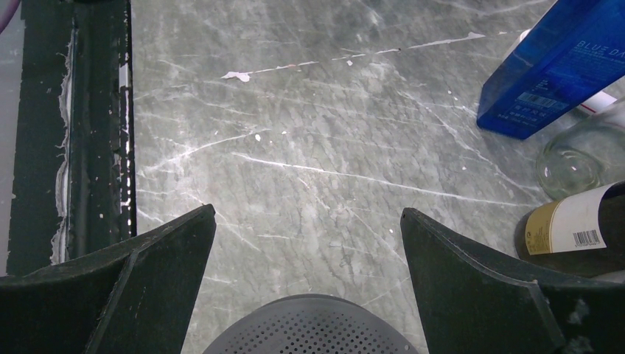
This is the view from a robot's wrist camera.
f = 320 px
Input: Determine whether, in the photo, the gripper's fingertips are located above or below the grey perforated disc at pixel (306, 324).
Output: Above
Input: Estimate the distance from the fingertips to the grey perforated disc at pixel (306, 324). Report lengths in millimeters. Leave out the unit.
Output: 123
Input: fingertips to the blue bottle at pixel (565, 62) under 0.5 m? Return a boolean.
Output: True
